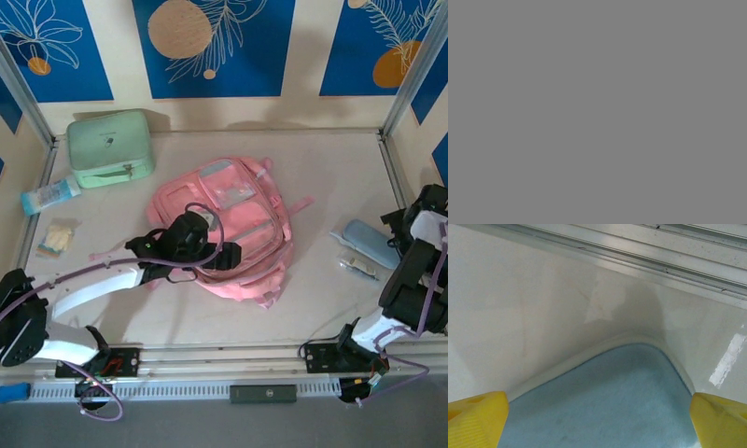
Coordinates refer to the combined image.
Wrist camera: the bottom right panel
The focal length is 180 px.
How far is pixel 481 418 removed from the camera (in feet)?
0.246

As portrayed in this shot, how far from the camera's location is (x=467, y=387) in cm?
18.7

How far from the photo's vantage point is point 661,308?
128 mm

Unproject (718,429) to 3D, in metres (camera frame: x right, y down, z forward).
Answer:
(0.049, 0.038, 0.074)

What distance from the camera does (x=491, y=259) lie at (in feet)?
0.499

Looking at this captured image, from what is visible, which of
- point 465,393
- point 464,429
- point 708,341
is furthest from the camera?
point 465,393

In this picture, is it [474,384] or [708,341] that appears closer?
[708,341]

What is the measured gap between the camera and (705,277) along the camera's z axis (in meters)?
0.121

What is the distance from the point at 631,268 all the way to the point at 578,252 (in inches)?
1.62

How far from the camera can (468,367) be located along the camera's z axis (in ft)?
0.595

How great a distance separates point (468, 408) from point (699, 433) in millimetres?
103

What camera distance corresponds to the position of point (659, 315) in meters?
0.130

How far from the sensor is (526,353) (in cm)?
16.2

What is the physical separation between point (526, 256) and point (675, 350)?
135 mm

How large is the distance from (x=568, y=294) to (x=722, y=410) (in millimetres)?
118

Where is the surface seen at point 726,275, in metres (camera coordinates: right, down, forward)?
(0.085, -0.040, 0.119)

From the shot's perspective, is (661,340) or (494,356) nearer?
(661,340)
